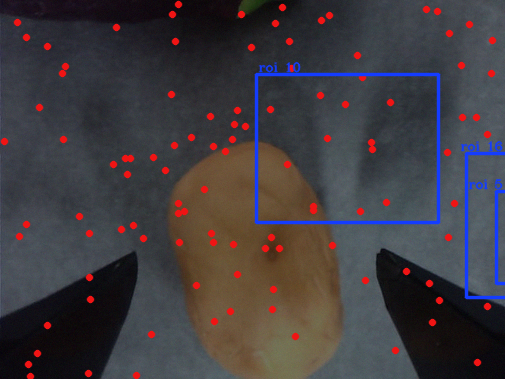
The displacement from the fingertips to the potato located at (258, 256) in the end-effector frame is 0 mm right, 13 mm up and 18 mm back.
